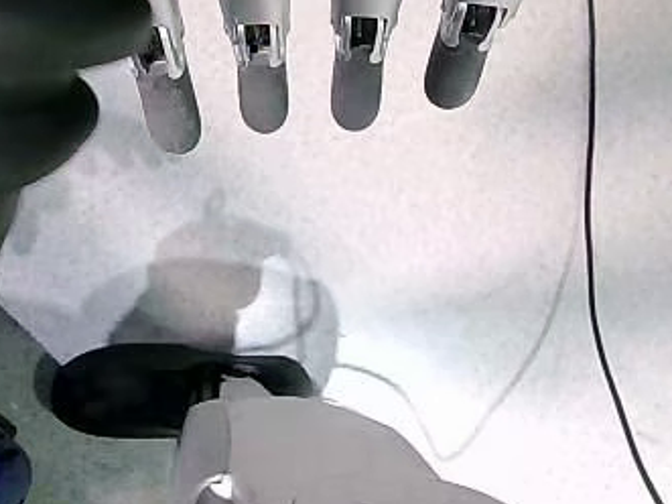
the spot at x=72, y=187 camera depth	0.551 m
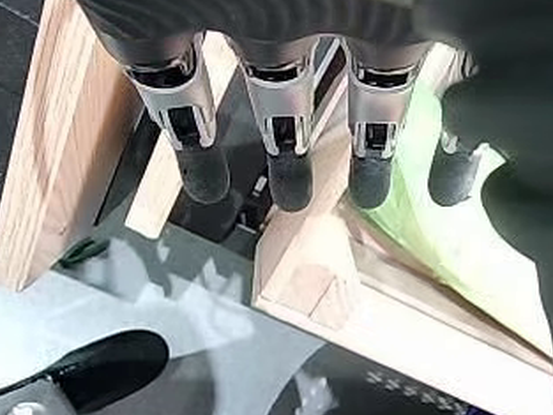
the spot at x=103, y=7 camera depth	0.089 m
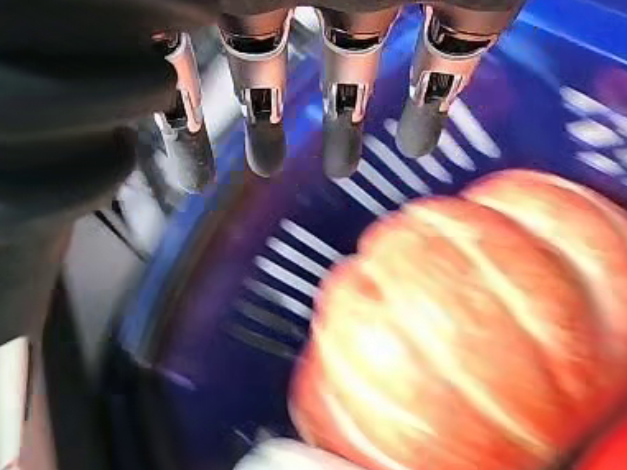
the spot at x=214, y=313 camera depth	0.325 m
